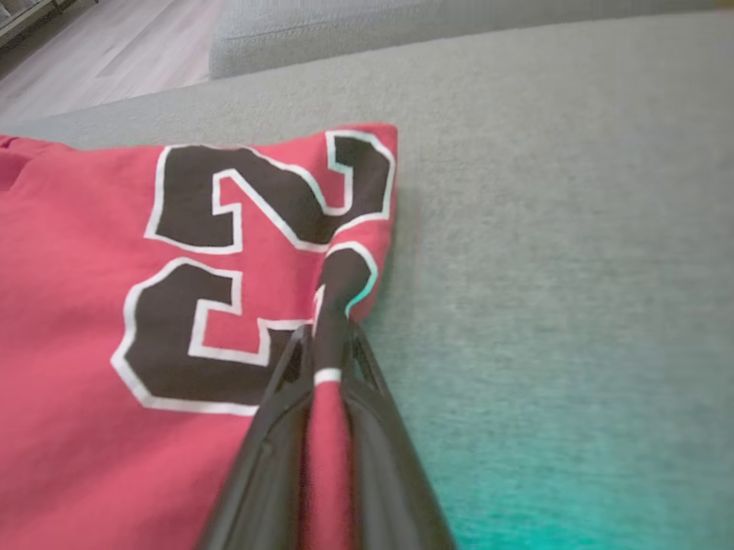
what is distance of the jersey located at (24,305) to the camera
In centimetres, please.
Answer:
9.2
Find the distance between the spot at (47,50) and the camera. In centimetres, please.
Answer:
182.3
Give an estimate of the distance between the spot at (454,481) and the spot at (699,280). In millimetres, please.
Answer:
87
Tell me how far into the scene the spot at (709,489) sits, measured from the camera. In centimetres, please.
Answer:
8.0
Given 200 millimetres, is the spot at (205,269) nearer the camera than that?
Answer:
Yes.
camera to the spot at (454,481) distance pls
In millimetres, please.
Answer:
84
